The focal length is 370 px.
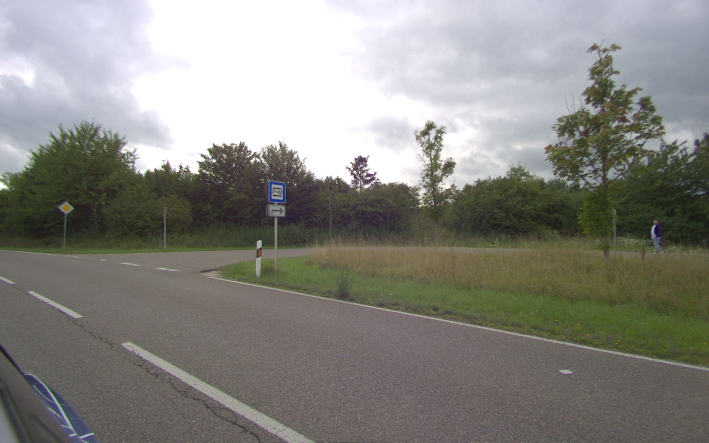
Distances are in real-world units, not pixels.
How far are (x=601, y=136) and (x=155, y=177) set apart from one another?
30.6 m

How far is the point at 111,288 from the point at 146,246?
18.2 meters

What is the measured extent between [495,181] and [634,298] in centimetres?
2453

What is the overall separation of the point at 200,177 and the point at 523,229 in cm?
2501

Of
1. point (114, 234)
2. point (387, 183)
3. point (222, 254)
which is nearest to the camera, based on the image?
point (222, 254)

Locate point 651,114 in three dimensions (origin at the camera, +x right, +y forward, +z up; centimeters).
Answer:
(809, 984, 273)

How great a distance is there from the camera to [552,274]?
9.33 metres

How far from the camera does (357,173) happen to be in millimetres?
37991

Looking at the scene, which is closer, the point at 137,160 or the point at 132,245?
the point at 132,245

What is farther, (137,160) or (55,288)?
(137,160)

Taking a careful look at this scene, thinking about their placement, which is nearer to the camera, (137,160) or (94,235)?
(94,235)

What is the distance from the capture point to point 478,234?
90.5ft

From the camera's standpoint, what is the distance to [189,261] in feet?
52.5

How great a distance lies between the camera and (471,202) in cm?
2859

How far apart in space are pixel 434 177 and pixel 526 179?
16.2 m

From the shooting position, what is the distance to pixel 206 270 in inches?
486

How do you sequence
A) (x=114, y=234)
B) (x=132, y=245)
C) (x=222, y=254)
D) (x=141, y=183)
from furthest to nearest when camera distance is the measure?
(x=141, y=183) → (x=114, y=234) → (x=132, y=245) → (x=222, y=254)

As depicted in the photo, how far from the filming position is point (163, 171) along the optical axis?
30.9 meters

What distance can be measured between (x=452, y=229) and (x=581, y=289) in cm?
2270

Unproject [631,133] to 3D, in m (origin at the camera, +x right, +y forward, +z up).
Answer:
(7.28, 9.51, 2.18)

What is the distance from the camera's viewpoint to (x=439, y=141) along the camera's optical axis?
1543cm

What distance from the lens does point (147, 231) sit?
88.5 feet

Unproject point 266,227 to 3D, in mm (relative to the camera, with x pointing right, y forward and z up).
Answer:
(-6429, 28578, -568)
